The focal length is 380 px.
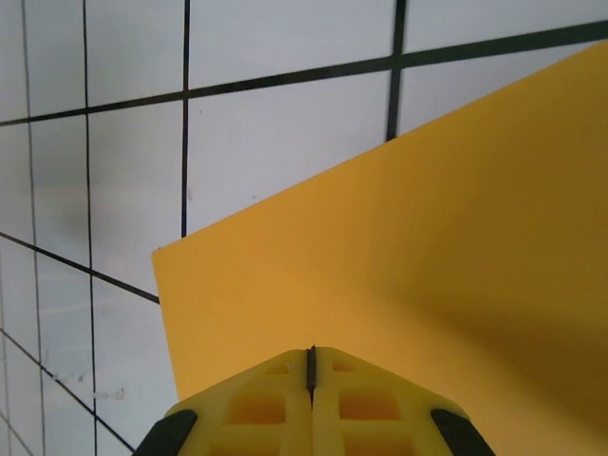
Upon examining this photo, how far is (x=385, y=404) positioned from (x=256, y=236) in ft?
0.291

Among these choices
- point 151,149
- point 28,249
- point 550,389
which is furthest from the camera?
point 28,249

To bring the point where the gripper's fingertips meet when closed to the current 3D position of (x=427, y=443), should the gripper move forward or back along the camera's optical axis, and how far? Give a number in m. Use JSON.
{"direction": "back", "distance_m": 0.039}

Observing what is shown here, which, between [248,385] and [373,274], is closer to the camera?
[248,385]

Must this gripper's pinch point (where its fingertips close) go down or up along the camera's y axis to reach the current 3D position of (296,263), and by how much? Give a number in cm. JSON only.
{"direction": "up", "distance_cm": 2.3}

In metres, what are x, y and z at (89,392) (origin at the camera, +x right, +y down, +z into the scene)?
(-0.148, 0.111, 0.257)

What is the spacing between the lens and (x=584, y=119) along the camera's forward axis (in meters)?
0.082

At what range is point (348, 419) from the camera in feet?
0.237

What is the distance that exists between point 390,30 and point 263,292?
9.9 cm

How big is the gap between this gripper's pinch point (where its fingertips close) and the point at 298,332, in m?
0.044

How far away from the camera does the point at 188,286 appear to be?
176 millimetres

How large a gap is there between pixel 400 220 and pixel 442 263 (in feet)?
0.055

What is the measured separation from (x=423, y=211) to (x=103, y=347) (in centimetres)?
22.3

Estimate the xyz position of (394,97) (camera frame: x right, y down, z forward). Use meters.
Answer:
(0.026, -0.039, 0.108)

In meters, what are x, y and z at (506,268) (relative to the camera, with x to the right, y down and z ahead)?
(0.051, 0.009, 0.093)

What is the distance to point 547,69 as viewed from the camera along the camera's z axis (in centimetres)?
8.5

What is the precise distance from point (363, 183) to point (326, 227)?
20mm

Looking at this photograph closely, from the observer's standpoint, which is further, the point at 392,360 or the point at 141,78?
the point at 141,78

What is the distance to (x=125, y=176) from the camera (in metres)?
0.203

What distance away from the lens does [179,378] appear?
0.614 feet

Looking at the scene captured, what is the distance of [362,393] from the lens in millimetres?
70

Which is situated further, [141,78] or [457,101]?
[141,78]

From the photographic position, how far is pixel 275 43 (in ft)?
0.435

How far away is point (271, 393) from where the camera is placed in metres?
0.070

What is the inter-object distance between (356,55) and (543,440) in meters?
0.115

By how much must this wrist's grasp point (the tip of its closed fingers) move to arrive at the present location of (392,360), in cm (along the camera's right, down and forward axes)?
(2.5, 0.5, 2.1)

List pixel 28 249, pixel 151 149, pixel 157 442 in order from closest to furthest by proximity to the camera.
pixel 157 442
pixel 151 149
pixel 28 249
